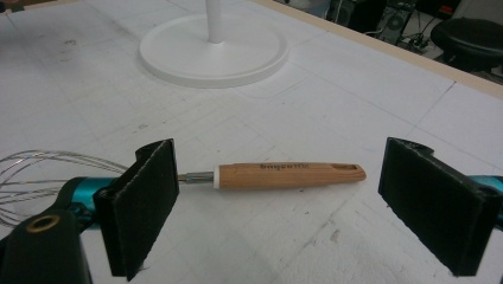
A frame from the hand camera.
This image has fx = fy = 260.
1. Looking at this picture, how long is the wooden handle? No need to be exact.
~12 cm.
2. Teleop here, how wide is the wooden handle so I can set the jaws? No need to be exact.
~2 cm.
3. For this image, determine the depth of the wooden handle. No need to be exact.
~19 cm.
